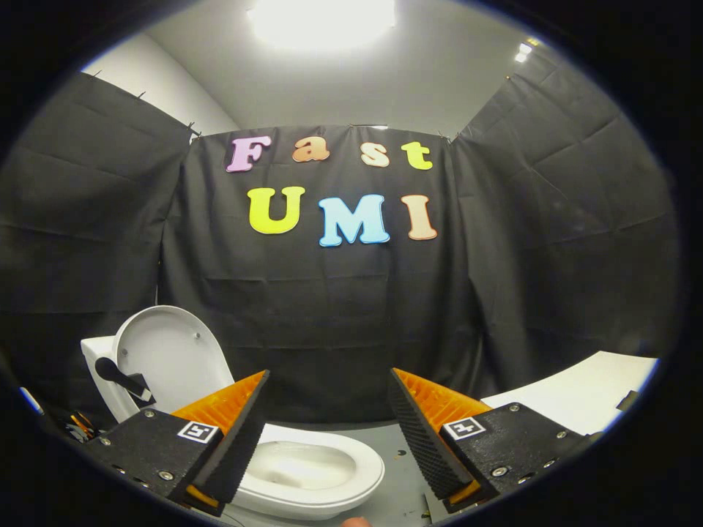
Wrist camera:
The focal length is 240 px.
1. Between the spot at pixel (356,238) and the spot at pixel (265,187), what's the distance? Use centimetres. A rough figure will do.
64
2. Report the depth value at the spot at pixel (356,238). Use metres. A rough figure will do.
1.25
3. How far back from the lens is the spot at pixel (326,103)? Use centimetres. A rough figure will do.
234
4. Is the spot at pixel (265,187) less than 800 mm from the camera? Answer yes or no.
no
